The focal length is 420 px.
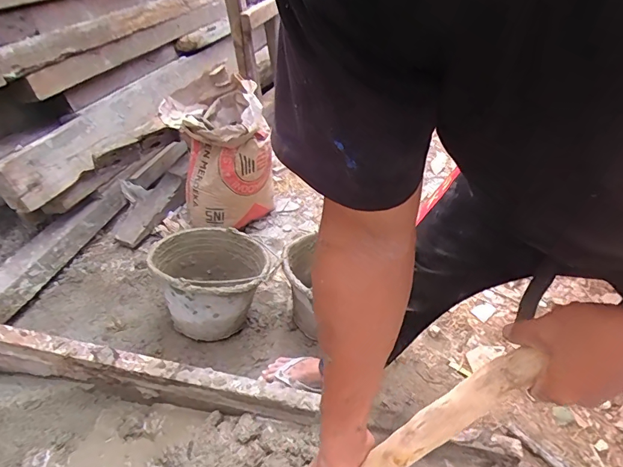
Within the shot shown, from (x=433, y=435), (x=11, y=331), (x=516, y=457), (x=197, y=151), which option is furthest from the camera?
(x=197, y=151)

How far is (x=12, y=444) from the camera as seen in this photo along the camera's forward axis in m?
0.88

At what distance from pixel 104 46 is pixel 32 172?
741mm

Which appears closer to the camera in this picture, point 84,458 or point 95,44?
point 84,458

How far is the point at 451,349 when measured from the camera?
1.20m

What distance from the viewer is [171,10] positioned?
1.85 m

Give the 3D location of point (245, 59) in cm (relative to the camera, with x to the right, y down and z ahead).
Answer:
(-25.4, -67.0, 162.8)

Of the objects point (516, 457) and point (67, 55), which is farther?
point (67, 55)

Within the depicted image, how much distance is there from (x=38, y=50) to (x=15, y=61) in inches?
4.58

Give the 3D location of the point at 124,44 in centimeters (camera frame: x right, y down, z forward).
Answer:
(-80.2, -80.9, 180.9)

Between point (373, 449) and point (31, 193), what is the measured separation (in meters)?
1.32

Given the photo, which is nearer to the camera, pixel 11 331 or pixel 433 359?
pixel 11 331

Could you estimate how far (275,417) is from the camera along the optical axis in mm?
886

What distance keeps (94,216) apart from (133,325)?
1.736 ft

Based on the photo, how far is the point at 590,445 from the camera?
97.8 centimetres

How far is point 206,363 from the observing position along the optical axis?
1114 millimetres

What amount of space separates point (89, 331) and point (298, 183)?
948mm

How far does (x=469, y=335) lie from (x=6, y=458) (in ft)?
3.78

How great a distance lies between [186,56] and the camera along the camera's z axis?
189.5cm

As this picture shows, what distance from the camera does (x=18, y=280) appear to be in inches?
48.79

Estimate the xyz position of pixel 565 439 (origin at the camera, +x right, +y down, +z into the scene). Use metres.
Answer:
(0.595, 0.481, 0.990)

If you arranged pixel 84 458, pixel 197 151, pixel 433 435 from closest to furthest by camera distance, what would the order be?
pixel 433 435, pixel 84 458, pixel 197 151

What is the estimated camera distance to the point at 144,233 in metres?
1.48
